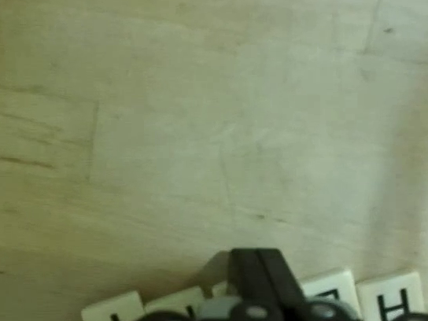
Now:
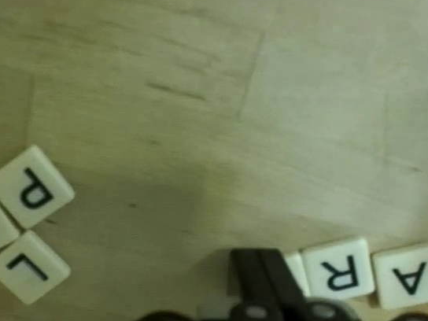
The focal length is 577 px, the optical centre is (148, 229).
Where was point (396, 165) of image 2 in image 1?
[242, 214]
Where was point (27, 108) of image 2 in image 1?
out of view
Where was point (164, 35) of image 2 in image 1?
[5, 111]
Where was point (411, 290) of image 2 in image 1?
out of view
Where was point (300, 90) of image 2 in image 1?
[140, 152]
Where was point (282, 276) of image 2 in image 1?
on the gripper
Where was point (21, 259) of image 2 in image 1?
out of view
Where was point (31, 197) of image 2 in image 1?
out of view
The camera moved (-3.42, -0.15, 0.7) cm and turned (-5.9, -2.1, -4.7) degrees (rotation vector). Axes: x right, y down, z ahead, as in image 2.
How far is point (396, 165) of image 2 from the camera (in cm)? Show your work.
Same point in image 1: (242, 214)
Lens distortion: small
Without the rotation = (242, 214) rotated by (5.9, 2.1, 4.7) degrees = (268, 163)
Shift in x = 268 − 396 = -128 px
Pixels from centre = 268 − 148 = 120 px
Depth = (focal length × move right − pixels from centre × move ahead) ÷ shift = (577 × (-3.42) − 120 × 0.7) ÷ (-128) = (-1973.34 − 84) ÷ (-128) = -2057.34 ÷ (-128) = 16.1 cm
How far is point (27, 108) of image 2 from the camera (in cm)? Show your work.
Same point in image 1: out of view, so can't triangulate
Depth by eye ≈ 15.8 cm
